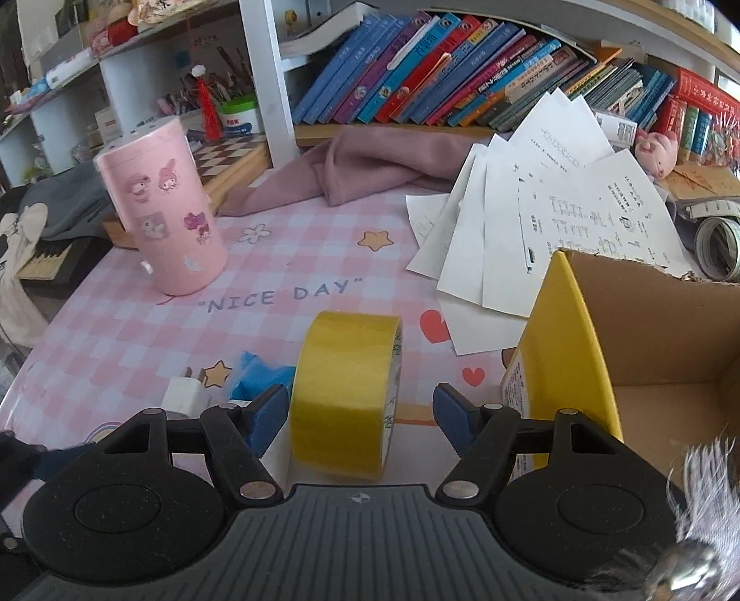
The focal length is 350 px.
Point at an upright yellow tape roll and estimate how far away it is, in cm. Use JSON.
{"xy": [347, 393], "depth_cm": 14.7}
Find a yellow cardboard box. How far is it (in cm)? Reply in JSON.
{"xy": [574, 342], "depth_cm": 11.6}
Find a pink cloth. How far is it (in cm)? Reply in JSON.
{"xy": [370, 162], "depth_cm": 41.4}
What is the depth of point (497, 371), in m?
0.232
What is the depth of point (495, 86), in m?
0.415
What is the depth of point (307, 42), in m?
0.385
